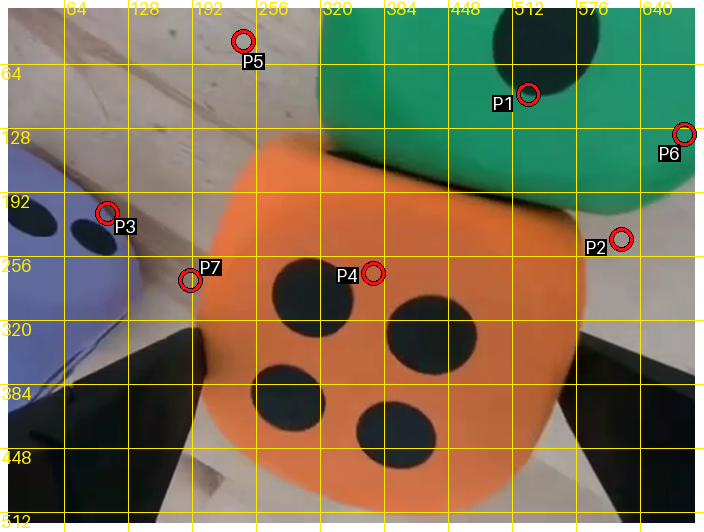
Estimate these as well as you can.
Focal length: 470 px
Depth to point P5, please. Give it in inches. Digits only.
5.7
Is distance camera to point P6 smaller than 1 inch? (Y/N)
N.
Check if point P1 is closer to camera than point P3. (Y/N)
Y.
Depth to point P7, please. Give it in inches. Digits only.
6.7
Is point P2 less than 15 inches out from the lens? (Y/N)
Y.
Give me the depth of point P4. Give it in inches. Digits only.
3.4
